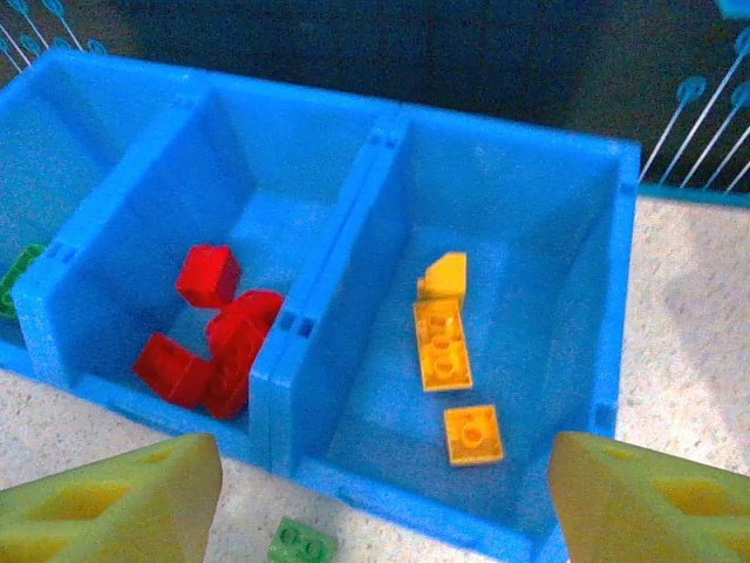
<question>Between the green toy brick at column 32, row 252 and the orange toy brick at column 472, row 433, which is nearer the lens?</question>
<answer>the orange toy brick</answer>
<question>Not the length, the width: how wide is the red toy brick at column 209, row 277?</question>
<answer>43 millimeters</answer>
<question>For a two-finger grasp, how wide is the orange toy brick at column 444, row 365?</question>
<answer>32 millimeters</answer>
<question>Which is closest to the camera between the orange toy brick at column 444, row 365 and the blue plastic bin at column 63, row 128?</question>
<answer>the orange toy brick</answer>
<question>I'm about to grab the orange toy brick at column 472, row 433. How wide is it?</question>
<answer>32 millimeters</answer>
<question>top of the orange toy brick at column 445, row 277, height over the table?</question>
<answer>35 millimeters</answer>
